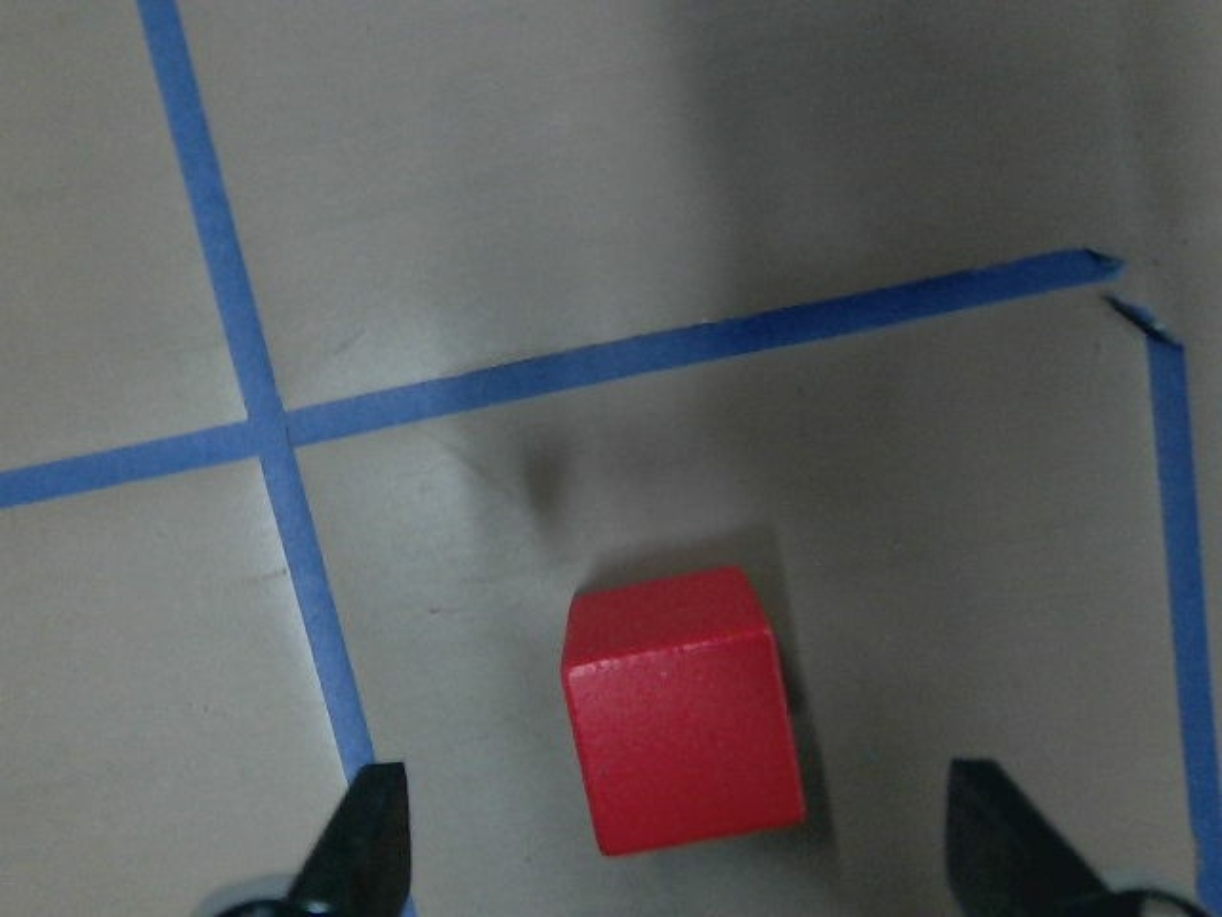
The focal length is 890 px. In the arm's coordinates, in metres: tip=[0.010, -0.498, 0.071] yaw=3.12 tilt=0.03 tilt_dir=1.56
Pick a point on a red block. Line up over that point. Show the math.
Red block: at (673, 667)
Going straight down, the gripper lands at: (673, 696)
Offset right in the image ≈ 0.000 m
Offset up in the image ≈ 0.007 m
Image right, in the arm's axes = (cos(yaw), sin(yaw)) = (cos(3.12), sin(3.12)) = (-1.000, 0.022)
Image up, in the arm's axes = (-sin(yaw), cos(yaw)) = (-0.022, -1.000)
Move = offset right * image right + offset up * image up = 0.000 * (-1.000, 0.022) + 0.007 * (-0.022, -1.000) = (0.000, -0.007) m
New position = tip + move = (0.010, -0.498) + (0.000, -0.007) = (0.010, -0.505) m
Distance to move = sqrt(0.000^2 + (-0.007)^2) = 0.007 m
Lined up before the move (within 0.02 m)? 0.007 < 0.02, so yes
